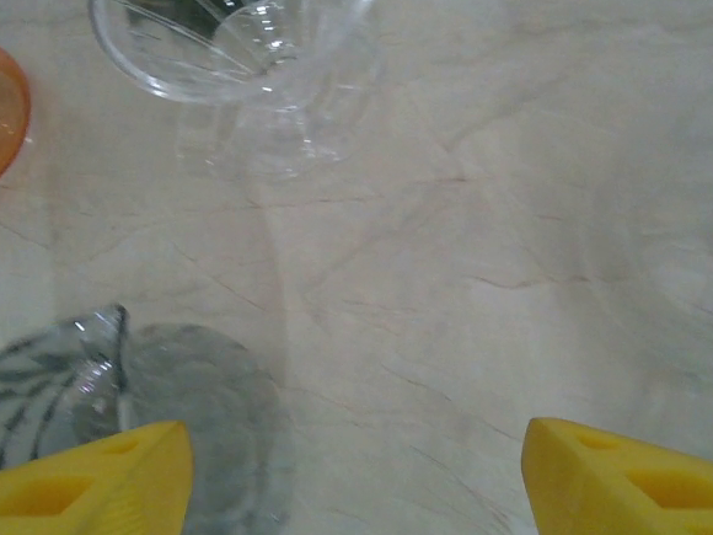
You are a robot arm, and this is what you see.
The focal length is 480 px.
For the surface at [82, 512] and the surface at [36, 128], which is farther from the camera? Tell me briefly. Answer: The farther one is the surface at [36, 128].
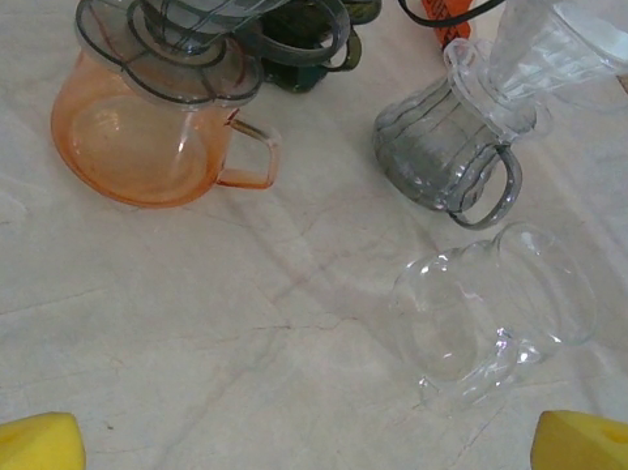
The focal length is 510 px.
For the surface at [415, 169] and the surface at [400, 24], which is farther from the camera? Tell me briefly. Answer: The farther one is the surface at [400, 24].
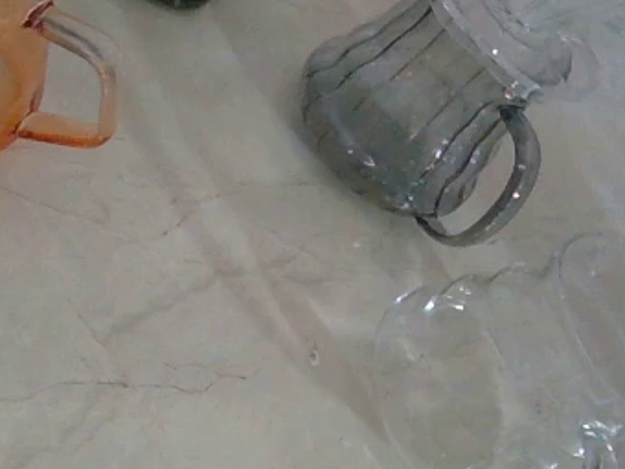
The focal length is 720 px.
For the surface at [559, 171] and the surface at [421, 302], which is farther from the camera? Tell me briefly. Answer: The farther one is the surface at [559, 171].
